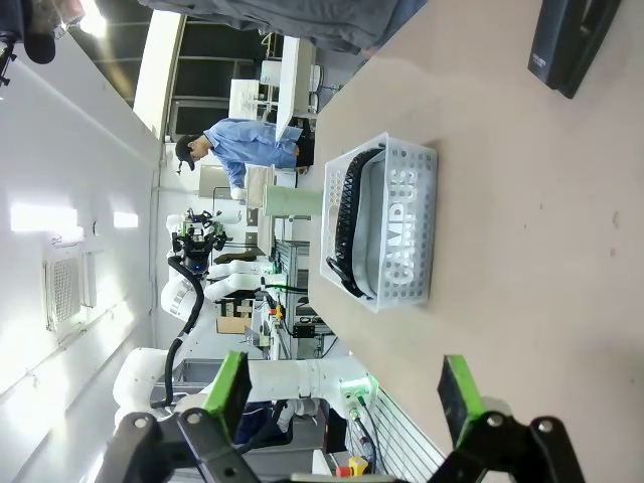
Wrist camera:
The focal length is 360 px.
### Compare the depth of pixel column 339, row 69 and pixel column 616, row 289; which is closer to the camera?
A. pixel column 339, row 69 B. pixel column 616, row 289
B.

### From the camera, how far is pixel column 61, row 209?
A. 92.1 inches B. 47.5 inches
A.

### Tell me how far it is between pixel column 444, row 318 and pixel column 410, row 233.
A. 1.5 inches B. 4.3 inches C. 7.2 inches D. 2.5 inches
B.

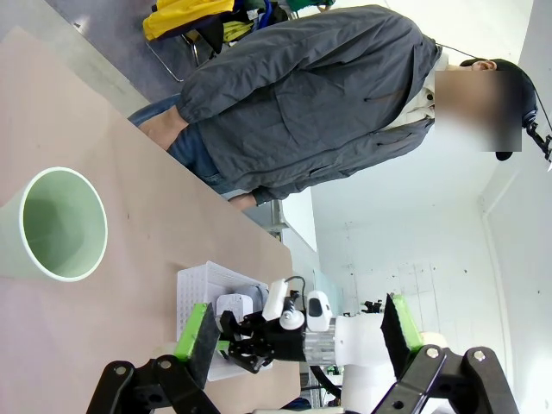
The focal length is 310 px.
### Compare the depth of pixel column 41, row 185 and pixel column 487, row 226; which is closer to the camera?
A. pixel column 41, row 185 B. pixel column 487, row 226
A.

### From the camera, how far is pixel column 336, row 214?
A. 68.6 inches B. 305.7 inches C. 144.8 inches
C.

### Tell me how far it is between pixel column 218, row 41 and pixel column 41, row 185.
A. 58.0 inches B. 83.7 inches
B.

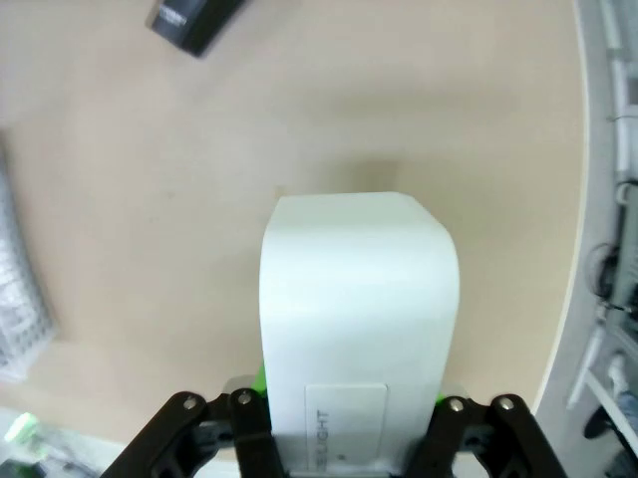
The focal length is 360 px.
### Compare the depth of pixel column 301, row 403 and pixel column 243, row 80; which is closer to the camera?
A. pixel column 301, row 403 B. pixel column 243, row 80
A.

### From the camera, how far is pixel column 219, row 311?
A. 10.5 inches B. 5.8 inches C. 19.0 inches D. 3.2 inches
A.

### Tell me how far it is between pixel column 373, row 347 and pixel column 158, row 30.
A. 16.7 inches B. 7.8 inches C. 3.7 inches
B.

